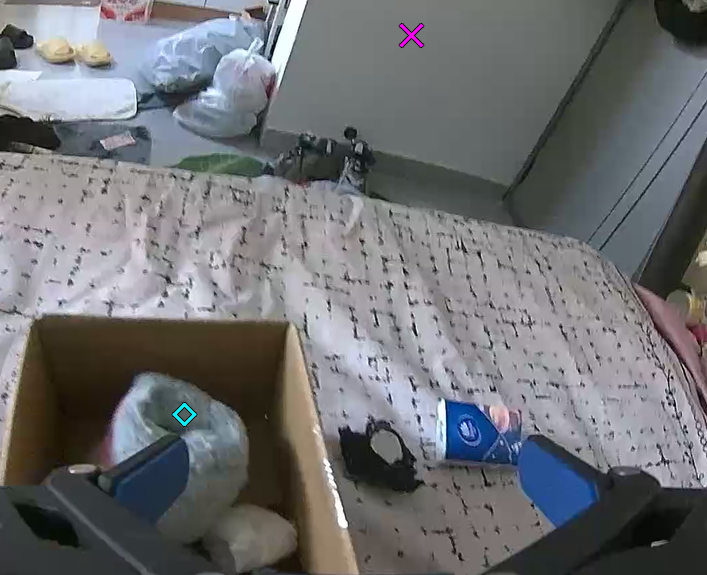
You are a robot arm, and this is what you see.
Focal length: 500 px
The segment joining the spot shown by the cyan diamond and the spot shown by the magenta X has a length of 140.5 cm.
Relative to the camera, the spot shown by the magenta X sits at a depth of 136.1 cm.
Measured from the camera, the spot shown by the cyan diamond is 25.2 cm away.
